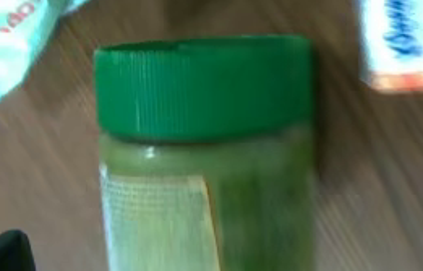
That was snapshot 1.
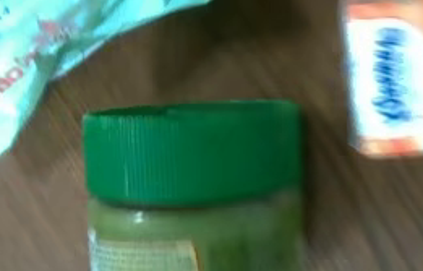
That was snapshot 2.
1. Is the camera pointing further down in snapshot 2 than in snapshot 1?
No
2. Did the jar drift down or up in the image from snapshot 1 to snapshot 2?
Down
